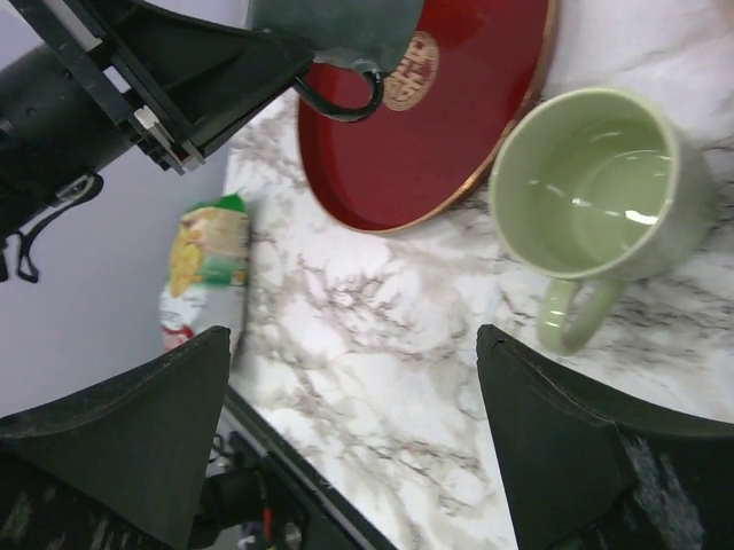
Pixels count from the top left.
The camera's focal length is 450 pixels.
Point (44, 398) — depth (millimeters)? Number only.
647
Point (170, 509) — depth (millimeters)? Number only.
103
Point (446, 314) — depth (millimeters)? Number only.
367
Point (390, 85) — depth (millimeters)? Number only.
425
Point (685, 405) — depth (millimeters)? Number only.
242
